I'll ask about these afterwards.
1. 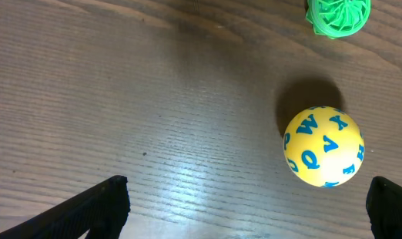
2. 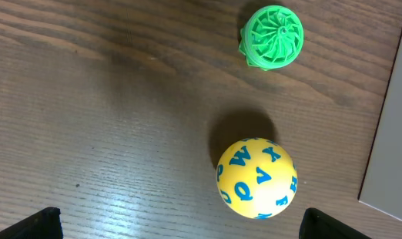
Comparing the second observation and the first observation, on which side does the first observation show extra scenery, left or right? left
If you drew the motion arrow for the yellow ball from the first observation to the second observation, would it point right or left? left
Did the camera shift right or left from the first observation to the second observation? right
